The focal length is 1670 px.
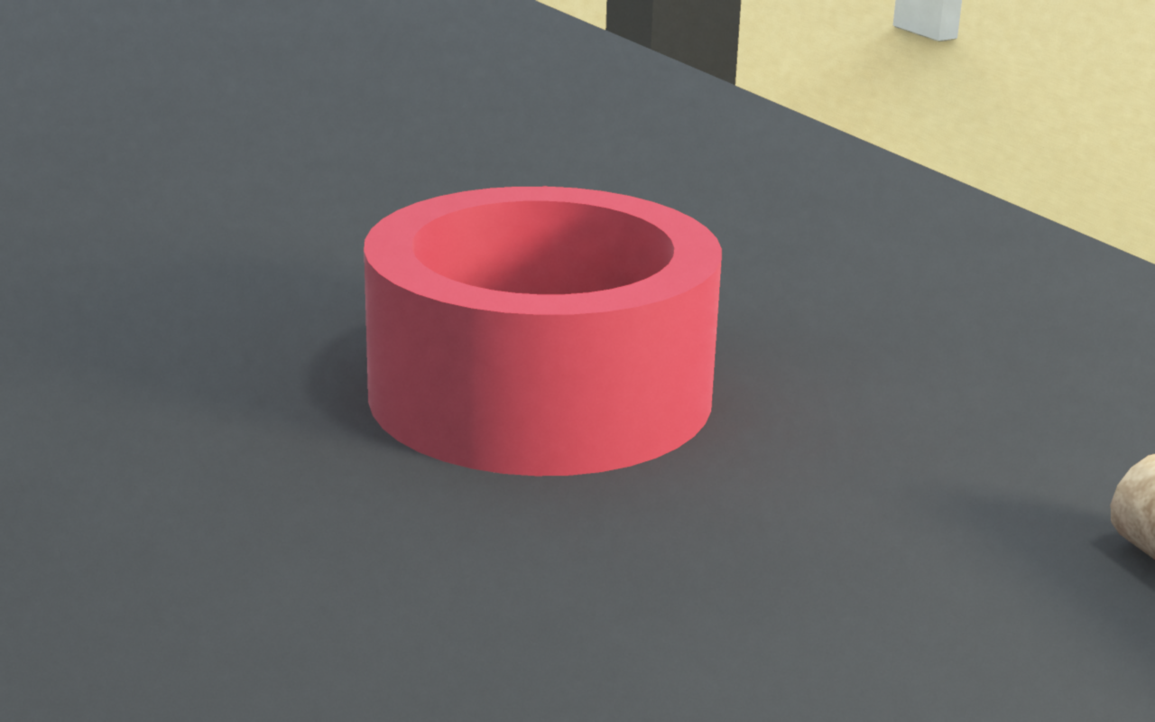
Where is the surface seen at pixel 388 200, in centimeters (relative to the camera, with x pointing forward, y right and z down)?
(65.7, -7.4, -6.3)

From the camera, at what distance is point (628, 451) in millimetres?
461

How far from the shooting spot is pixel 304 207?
0.648 m

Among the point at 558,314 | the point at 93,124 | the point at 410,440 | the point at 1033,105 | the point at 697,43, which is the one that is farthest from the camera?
the point at 1033,105

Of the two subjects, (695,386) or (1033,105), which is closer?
(695,386)

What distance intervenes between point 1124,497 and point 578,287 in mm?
184

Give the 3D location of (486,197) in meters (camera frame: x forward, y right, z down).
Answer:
(0.519, -0.028, -0.051)

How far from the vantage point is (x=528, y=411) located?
1.471 feet

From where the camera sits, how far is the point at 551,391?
446 millimetres

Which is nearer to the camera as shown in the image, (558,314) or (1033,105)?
(558,314)

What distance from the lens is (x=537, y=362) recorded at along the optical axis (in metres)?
0.442

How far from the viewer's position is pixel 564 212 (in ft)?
1.702

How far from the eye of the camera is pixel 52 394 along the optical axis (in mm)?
494

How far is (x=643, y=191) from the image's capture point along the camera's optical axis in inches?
26.60

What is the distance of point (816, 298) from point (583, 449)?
0.154 m

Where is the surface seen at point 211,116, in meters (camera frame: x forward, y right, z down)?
(0.754, -0.165, -0.110)

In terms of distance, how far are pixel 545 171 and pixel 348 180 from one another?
0.268 feet

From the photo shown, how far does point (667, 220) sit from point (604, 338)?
75 mm

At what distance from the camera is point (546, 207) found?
1.701ft

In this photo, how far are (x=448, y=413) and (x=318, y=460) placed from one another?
3.9 cm

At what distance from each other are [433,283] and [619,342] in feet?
0.176

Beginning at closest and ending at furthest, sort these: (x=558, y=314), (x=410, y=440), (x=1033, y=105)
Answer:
1. (x=558, y=314)
2. (x=410, y=440)
3. (x=1033, y=105)
